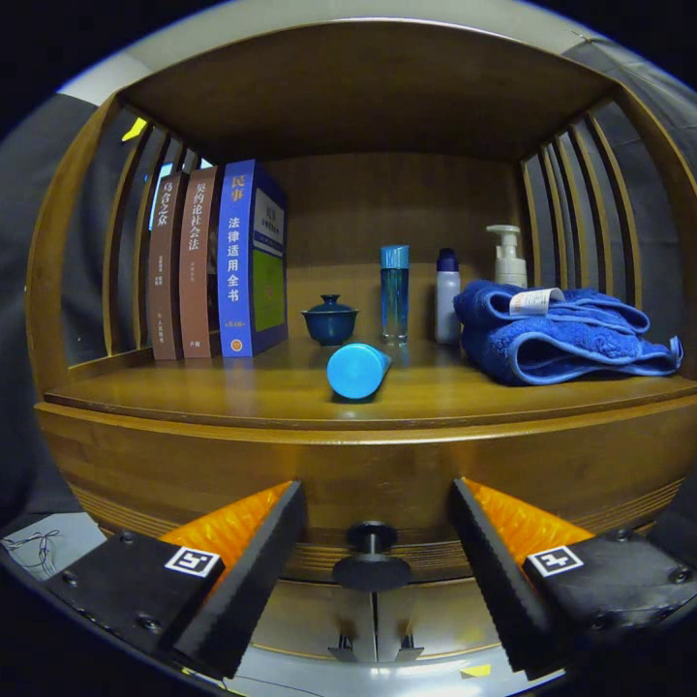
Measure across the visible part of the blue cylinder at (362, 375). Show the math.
Actual size ~ 3.3 cm
Edge pixels: (328, 359), (381, 384)
Size in the image = sqrt((381 - 328)**2 + (384 - 359)**2) = 59 px
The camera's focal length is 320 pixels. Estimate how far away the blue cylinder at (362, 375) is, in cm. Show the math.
Depth = focal length * actual size / size in the image = 320 * 3.3 / 59 = 17.9 cm
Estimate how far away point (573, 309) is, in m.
0.211
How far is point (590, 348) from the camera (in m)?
0.184
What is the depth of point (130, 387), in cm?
19.1
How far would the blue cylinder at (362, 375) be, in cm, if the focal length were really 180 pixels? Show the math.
Depth = focal length * actual size / size in the image = 180 * 3.3 / 59 = 10.1 cm
